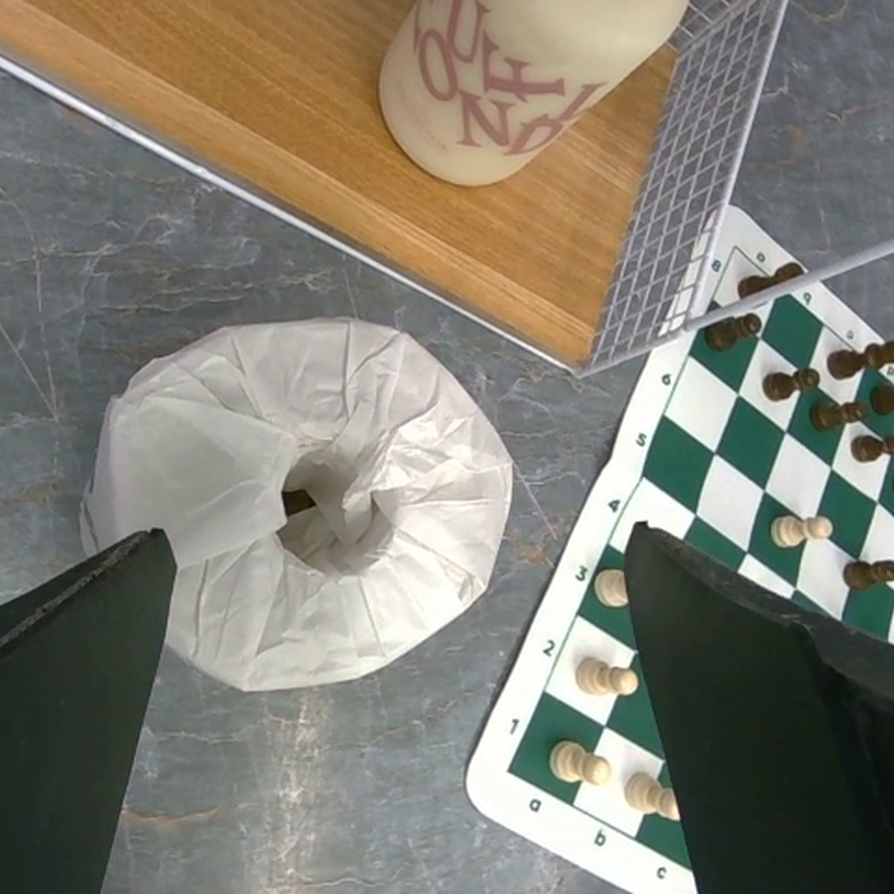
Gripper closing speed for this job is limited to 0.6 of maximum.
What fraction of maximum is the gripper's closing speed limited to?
0.6 of maximum

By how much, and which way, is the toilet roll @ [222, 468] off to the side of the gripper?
left: 4.4 cm

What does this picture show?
A gripper's dark fingers reach over a grey marbled surface holding a roll wrapped in white paper, a green-and-white chessboard with pieces, and a wire-sided wooden tray with a cream lettered container.

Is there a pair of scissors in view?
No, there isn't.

